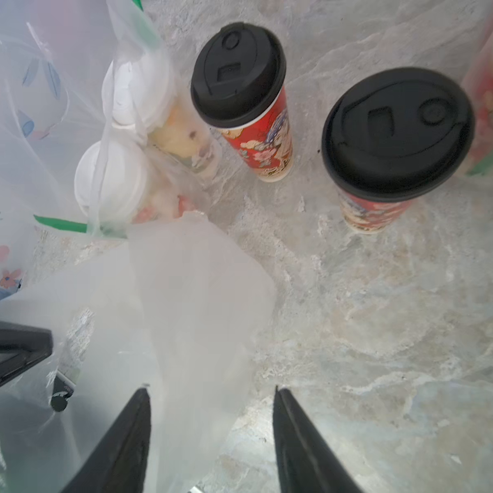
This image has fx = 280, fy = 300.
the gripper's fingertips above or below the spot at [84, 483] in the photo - above
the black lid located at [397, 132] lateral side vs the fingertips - right
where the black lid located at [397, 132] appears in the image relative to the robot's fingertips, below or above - above
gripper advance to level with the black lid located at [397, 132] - 0.128 m
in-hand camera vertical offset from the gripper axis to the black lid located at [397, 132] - 0.070 m up
